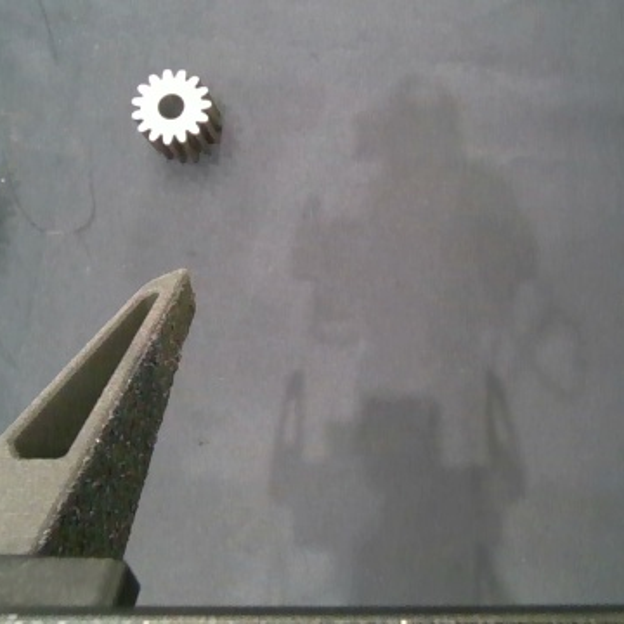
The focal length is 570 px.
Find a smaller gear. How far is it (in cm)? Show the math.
Position in the image: (174, 113)
Edges: (150, 142), (205, 86)
Span in the image = √((205 − 150)² + (142 − 86)²) = 78 px
Real span ≈ 4.2 cm
Distance = focal length × real span ÷ span in the image = 570 × 4.2 ÷ 78 = 30.7 cm
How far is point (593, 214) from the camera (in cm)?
31.4
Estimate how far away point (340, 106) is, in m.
0.324
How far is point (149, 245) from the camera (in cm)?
31.5
